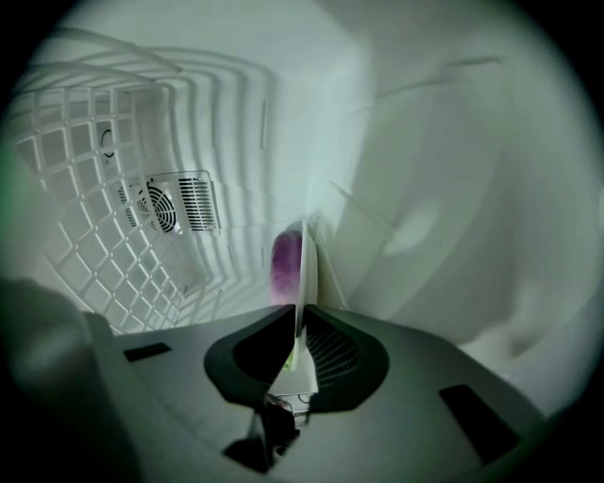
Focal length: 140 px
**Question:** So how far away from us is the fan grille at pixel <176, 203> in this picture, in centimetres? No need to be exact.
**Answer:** around 17 centimeters

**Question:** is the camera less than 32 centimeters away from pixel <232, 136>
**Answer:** yep

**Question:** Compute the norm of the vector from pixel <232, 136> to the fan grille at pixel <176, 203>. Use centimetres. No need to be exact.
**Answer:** around 13 centimeters

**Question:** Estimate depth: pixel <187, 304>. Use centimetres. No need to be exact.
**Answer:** around 23 centimeters

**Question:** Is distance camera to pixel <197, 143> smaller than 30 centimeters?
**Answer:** yep

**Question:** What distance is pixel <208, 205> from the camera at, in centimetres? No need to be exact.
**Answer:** around 19 centimeters

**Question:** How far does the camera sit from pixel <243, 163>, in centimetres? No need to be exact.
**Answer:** around 17 centimeters

